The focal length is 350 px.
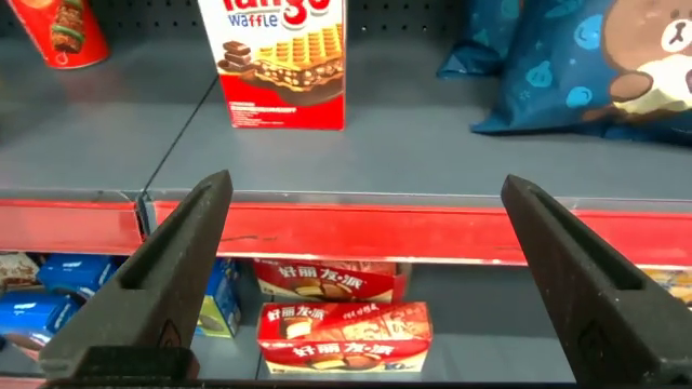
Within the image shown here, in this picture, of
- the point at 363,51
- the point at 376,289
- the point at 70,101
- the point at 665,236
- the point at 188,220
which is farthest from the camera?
the point at 376,289

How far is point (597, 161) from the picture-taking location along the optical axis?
26.1 cm

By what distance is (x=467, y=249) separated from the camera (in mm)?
242

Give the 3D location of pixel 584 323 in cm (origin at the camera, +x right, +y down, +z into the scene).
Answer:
(5.4, 3.1, 8.1)

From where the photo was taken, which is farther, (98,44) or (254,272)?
(254,272)

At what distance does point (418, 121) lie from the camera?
0.310 metres

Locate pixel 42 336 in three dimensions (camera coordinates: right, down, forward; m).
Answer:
(-0.408, 0.196, 0.469)

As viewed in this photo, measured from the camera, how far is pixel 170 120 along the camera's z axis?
1.041 ft

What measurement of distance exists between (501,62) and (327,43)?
19.3cm

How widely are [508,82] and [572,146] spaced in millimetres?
70

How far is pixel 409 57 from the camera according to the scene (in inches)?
16.28

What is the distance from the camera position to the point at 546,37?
0.834 ft

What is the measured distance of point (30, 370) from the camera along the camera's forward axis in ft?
1.762

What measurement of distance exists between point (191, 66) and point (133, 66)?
2.69 inches

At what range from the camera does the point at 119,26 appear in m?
0.457

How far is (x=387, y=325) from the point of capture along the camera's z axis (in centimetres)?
48.8

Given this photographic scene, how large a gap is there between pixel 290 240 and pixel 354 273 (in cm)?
32.7

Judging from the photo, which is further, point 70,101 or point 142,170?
point 70,101

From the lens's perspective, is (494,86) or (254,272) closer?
(494,86)

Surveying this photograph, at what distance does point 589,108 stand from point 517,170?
0.217ft

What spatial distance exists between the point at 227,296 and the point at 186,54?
353 mm

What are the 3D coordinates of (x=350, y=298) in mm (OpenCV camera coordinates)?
(5, 181, 593)

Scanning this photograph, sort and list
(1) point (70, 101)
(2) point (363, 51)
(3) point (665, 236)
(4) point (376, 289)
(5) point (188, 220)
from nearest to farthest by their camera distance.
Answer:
(5) point (188, 220)
(3) point (665, 236)
(1) point (70, 101)
(2) point (363, 51)
(4) point (376, 289)
